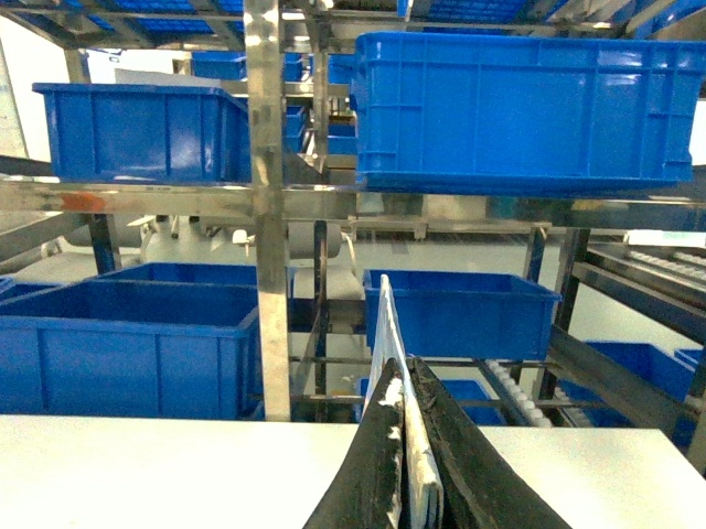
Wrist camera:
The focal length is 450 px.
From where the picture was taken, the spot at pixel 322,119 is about 115.8 cm away.
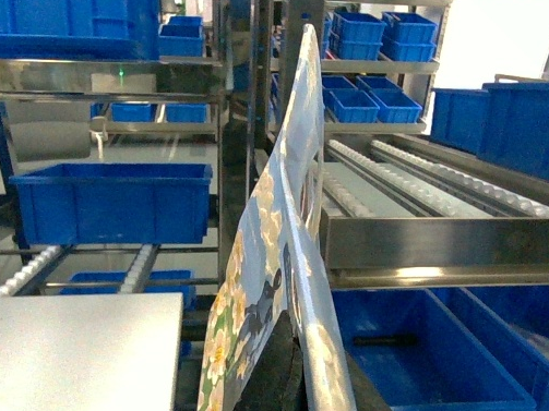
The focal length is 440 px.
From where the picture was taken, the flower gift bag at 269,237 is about 12.8 cm away.
